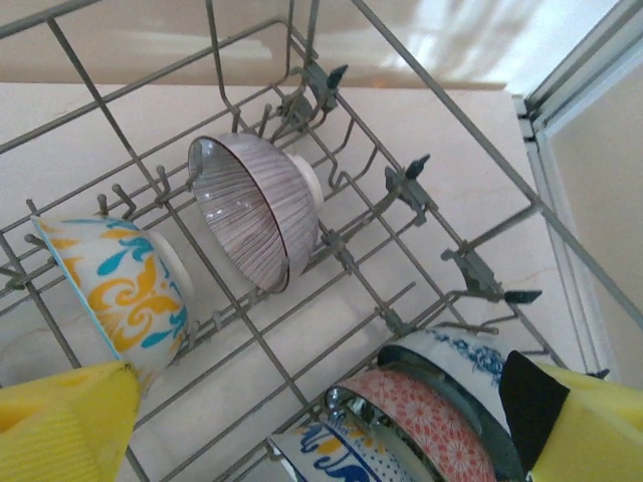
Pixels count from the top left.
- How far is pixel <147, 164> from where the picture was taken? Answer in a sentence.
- It's 33.7 cm away.
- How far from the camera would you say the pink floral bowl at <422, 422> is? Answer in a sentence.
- The pink floral bowl at <422, 422> sits about 19.7 cm away.
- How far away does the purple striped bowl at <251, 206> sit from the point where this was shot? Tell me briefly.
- Close to 31.4 cm.
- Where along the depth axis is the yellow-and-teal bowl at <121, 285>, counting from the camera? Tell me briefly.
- Approximately 18.7 cm.
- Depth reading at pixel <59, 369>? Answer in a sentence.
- It's roughly 28.9 cm from the lens.
